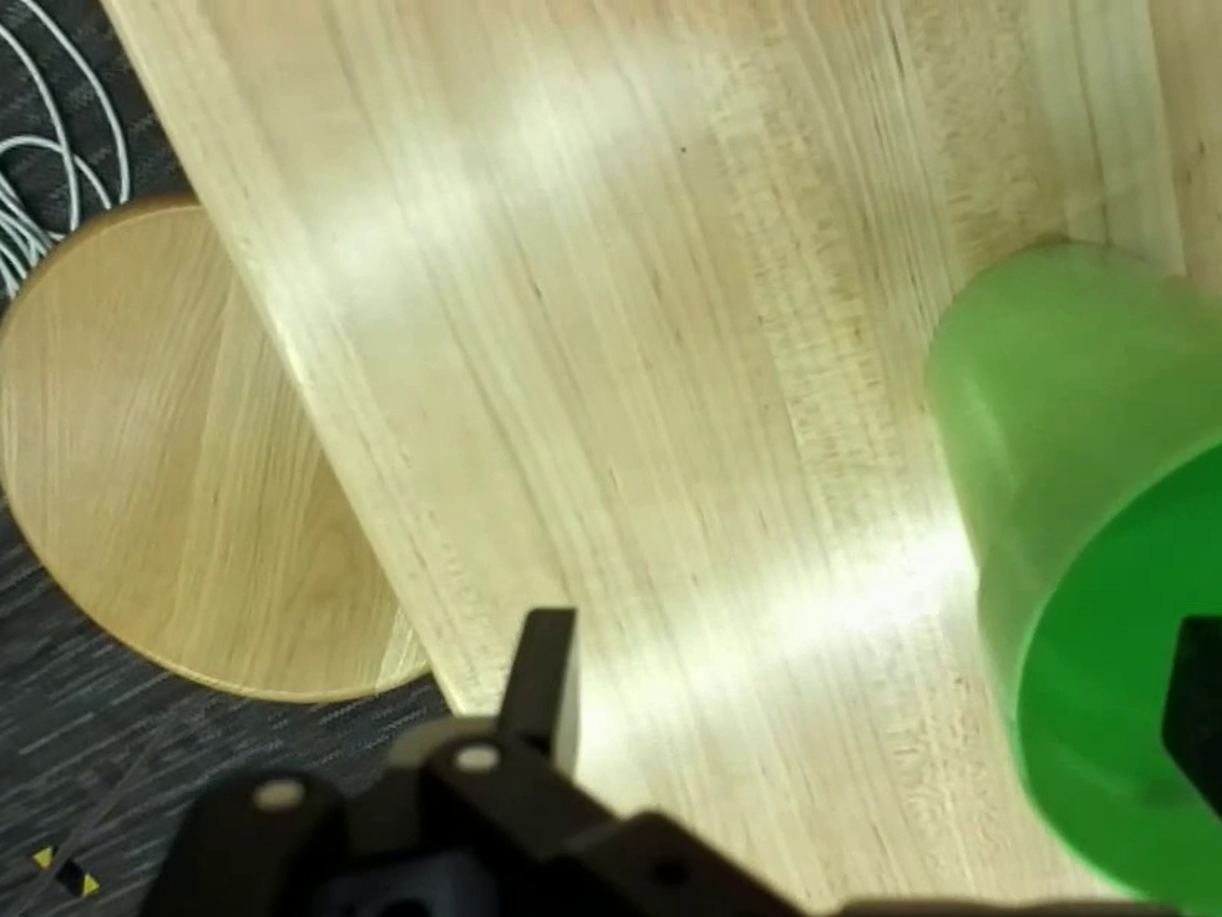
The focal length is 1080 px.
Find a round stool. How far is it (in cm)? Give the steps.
Position in the image: (170, 485)
Edge pixels: (56, 248), (273, 699)
Apparent size = sqrt((273 - 56)**2 + (699 - 248)**2) = 500 px
Real size ~ 30.7 cm
Depth = focal length * real size / apparent size = 1080 * 30.7 / 500 = 66.3 cm
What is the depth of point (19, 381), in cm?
64.7
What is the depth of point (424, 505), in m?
0.319
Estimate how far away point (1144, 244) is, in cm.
27.2
